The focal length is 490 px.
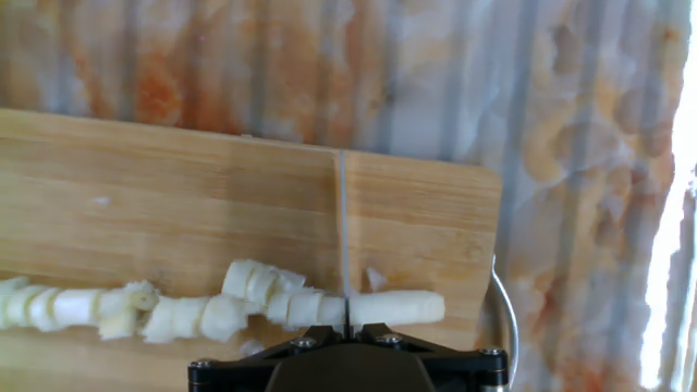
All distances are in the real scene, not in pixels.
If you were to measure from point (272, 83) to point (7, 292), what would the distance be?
19.8 cm

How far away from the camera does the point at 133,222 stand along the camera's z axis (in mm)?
297

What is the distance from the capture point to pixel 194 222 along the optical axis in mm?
297

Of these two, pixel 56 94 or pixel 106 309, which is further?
pixel 56 94

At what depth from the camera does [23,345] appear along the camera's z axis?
304 mm

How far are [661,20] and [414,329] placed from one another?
0.794ft

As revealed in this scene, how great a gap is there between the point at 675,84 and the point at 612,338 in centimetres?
16.4

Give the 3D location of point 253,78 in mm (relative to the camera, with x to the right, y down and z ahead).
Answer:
(-62, -77, 306)

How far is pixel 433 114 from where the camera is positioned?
0.307 metres

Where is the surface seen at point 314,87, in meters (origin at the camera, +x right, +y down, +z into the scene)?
(-0.024, -0.072, 0.306)

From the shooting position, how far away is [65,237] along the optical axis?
0.978ft

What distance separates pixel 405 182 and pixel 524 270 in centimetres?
9.8

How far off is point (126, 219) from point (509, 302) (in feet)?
0.783

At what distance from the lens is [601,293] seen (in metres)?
0.316

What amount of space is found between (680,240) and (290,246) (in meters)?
0.246

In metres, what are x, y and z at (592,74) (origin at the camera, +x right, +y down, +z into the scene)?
(0.148, -0.079, 0.304)

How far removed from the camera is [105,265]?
11.78 inches

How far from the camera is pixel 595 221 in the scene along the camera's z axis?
312mm

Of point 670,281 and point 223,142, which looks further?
point 670,281

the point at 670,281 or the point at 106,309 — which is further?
the point at 670,281

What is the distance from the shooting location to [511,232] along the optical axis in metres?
0.313
